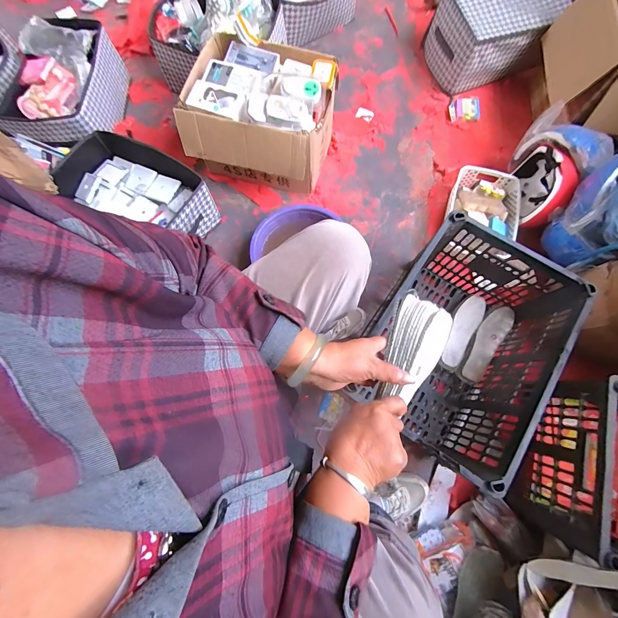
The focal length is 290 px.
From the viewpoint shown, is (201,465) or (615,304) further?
(615,304)

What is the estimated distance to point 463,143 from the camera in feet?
3.521

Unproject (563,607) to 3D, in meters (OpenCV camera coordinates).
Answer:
(0.475, 0.558, 0.536)

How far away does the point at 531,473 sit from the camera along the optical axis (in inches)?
28.35

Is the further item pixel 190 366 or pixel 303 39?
pixel 303 39

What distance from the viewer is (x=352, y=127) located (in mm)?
1074

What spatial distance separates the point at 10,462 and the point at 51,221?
0.125 metres

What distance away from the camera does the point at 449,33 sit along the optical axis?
3.395 ft

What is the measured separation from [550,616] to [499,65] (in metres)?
1.585

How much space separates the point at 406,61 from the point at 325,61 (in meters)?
0.620

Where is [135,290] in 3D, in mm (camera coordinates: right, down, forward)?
(-116, -12, 192)

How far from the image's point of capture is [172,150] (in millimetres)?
1083

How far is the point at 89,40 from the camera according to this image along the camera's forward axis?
1.028 meters

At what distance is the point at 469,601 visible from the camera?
1.966 feet

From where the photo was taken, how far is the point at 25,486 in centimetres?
11.1

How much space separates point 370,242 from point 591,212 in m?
0.555

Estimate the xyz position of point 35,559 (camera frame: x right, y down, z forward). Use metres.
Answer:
(-0.120, 0.109, 0.126)

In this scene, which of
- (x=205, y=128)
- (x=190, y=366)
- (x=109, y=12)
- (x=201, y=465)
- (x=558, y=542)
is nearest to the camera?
(x=201, y=465)

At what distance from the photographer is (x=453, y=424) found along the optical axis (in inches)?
30.90

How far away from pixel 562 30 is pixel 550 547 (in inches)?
56.96

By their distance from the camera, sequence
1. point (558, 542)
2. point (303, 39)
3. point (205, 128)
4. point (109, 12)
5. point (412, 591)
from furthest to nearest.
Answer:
point (109, 12), point (303, 39), point (205, 128), point (558, 542), point (412, 591)

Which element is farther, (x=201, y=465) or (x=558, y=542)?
(x=558, y=542)

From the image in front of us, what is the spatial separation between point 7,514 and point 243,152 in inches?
35.34
